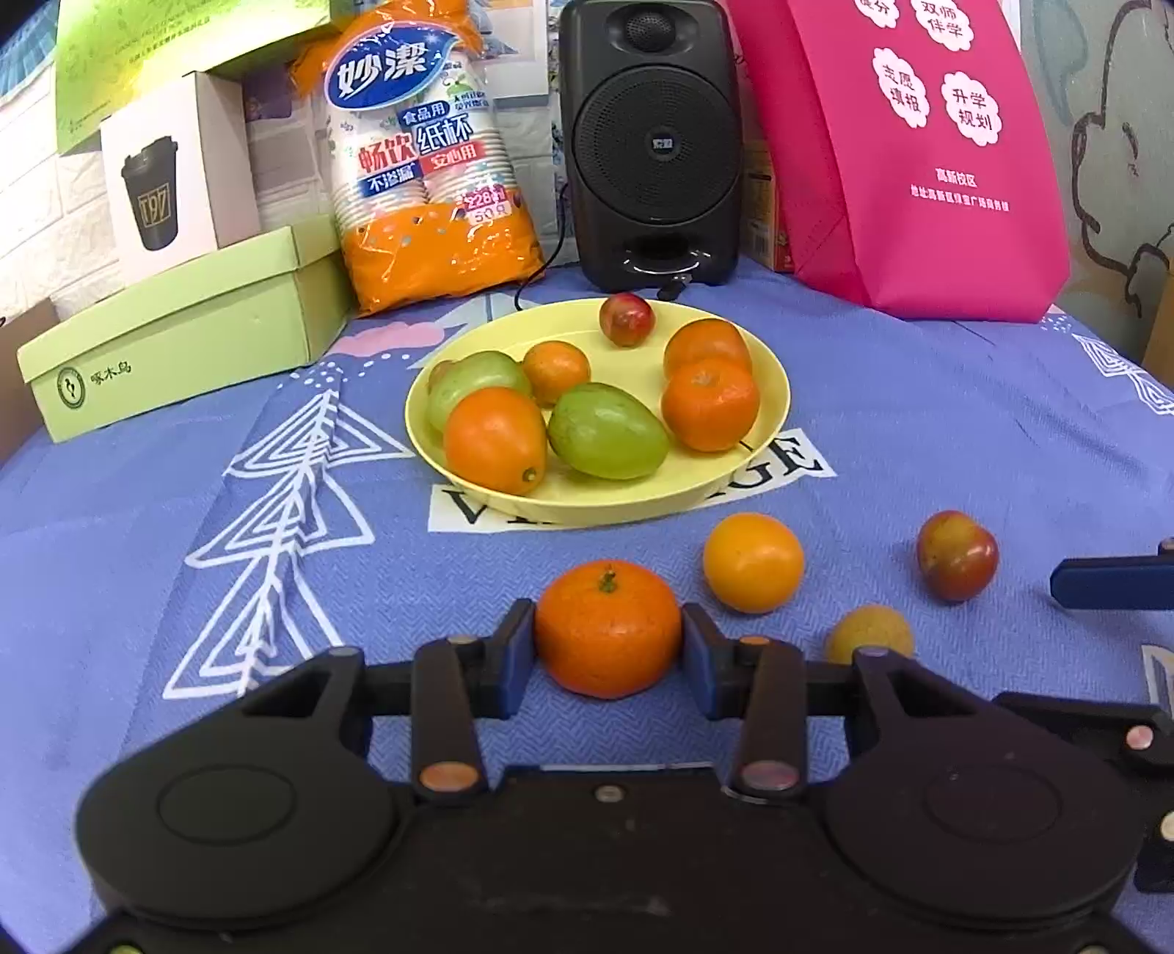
Q: Viewed upside down, would the yellow-orange fruit at (753, 562) look lower in the photo than the black speaker?
A: No
Q: Told to pick the object farther right in the photo, which should the robot choose: the tangerine at (607, 628) or the red plum?
A: The red plum
Q: Trimming one side off the image so that the green box at (191, 331) stays in, which side goes, the right or left?
A: Right
Q: If the red plum's image x-coordinate (increasing rightward) were mistakenly reported using the black speaker's, would the value be too small or too large?
A: Too small
Q: Pulled directly away from the camera, would the black speaker lead the way ahead of the yellow-orange fruit at (753, 562)?
A: Yes
Q: Scanning upward from the bottom edge of the image, which of the black speaker or the yellow-orange fruit at (753, 562) do you hit last?
A: The black speaker
